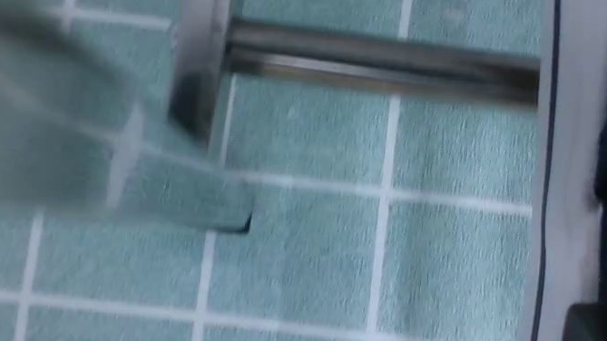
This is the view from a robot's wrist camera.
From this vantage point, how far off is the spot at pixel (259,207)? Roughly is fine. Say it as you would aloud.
Twenty-three centimetres.

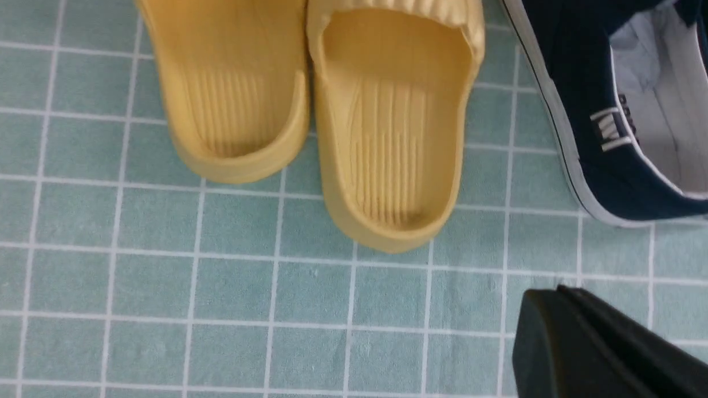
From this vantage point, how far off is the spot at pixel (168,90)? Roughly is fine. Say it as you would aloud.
Twenty-nine centimetres.

